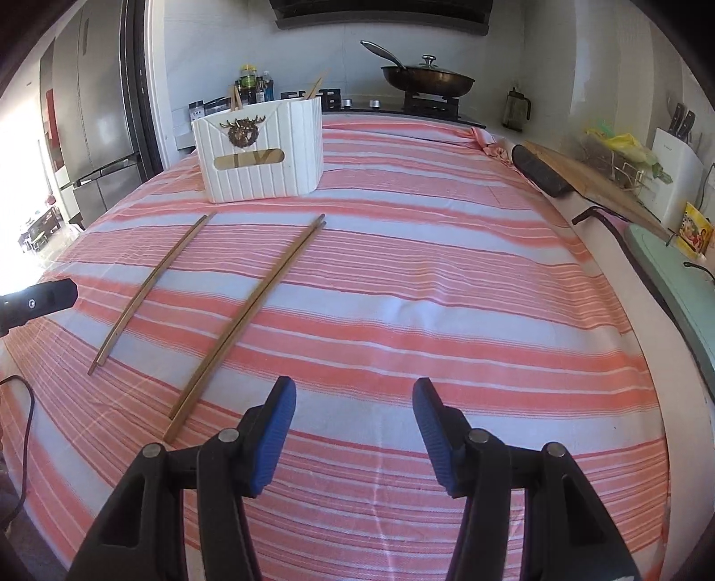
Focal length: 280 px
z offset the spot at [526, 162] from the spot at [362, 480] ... 11.2 in
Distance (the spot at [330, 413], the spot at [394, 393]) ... 1.4 in
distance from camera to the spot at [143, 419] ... 4.8 in
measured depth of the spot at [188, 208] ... 12.6 in
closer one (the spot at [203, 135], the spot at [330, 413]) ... The spot at [330, 413]
